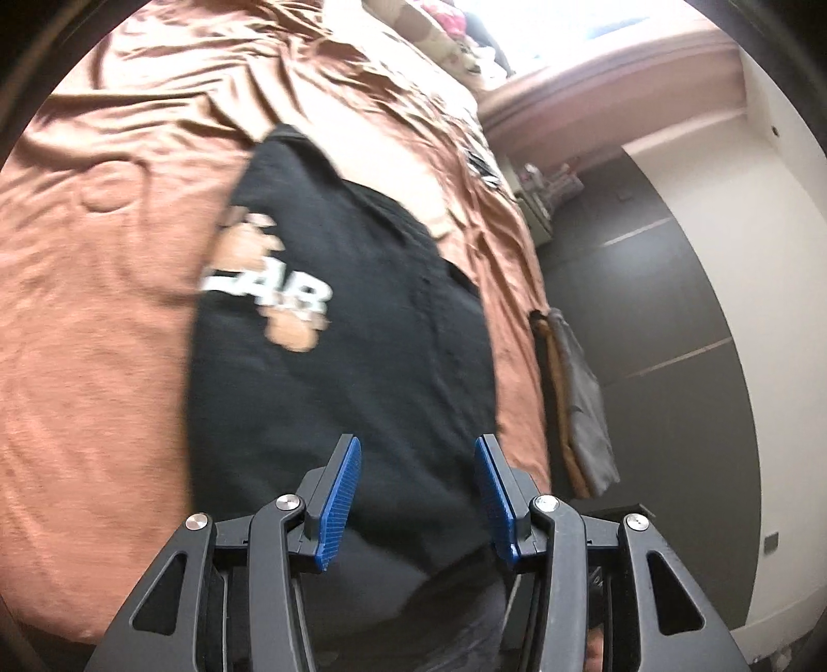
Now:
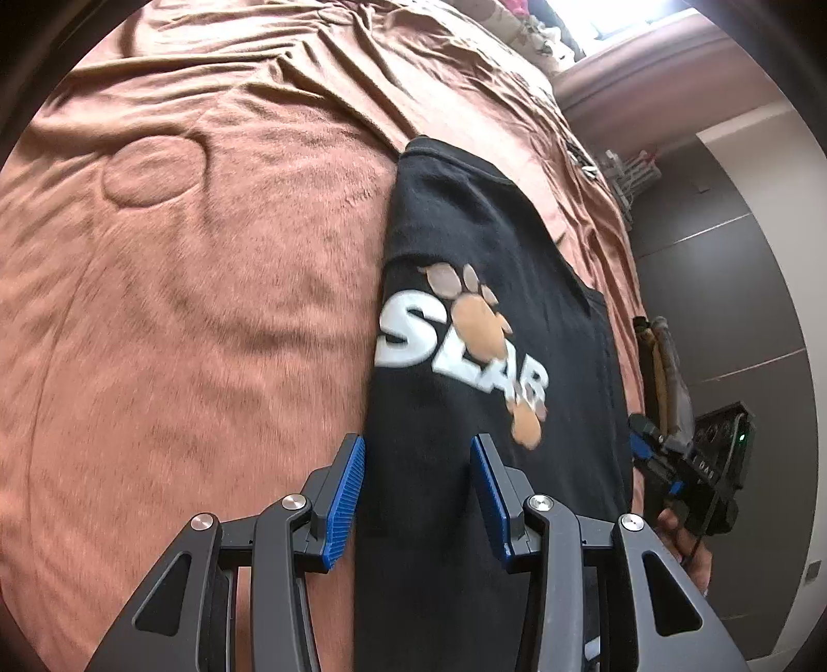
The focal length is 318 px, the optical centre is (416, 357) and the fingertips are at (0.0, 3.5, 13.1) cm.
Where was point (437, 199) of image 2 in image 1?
[315, 205]
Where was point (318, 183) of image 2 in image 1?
[220, 198]
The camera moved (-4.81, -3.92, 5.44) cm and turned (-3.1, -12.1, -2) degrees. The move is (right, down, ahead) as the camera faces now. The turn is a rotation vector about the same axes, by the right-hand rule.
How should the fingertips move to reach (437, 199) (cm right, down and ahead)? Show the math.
In image 1: (315, 205)
Lens distortion: too large to triangulate
Depth ≈ 16.4 cm
Right of the camera ≈ 1.2 cm
Down from the camera ≈ -9.0 cm
From the fingertips = (right, down, depth) - fingertips = (1.2, -9.0, 16.4) - (0.0, 3.5, 13.1) = (1.2, -12.5, 3.3) cm
Would closing now pinch that exact spot? no
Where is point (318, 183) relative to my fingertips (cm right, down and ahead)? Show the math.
In image 1: (220, 198)
Lens distortion: too large to triangulate
Depth ≈ 14.5 cm
Right of the camera ≈ -5.2 cm
Down from the camera ≈ -9.3 cm
From the fingertips = (right, down, depth) - fingertips = (-5.2, -9.3, 14.5) - (0.0, 3.5, 13.1) = (-5.2, -12.8, 1.4) cm
Would closing now pinch that exact spot? no
